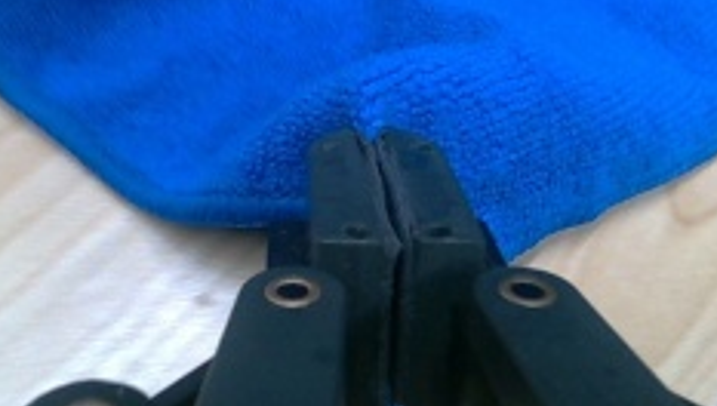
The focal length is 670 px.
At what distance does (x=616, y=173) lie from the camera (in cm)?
13.2

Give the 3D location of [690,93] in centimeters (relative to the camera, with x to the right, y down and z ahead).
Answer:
(7.2, -2.4, 15.0)

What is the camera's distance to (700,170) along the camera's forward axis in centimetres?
15.5

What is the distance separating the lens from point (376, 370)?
81 millimetres

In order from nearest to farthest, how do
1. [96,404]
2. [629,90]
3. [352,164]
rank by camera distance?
[96,404] < [352,164] < [629,90]

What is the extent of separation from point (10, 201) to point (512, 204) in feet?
0.318

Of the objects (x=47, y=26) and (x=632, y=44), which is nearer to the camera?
(x=47, y=26)

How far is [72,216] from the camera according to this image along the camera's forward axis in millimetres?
129

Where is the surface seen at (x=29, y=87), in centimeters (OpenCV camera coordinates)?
(-6.7, -2.3, 12.8)

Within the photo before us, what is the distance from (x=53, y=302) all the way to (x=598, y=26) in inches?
5.36

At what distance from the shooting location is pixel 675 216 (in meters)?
0.151

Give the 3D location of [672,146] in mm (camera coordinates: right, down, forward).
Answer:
(63, -12, 141)

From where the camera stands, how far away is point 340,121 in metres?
0.111

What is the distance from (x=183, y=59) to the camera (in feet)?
0.448

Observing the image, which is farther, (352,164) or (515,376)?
(352,164)

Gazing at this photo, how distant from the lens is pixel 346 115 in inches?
4.36

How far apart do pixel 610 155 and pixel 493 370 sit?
0.247ft

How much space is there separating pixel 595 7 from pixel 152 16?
0.107 metres

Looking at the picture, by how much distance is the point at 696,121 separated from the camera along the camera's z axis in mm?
147

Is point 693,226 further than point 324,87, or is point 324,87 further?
point 693,226

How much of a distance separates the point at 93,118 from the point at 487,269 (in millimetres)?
84

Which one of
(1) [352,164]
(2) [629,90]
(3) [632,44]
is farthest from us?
(3) [632,44]

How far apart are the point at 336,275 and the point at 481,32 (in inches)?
3.42
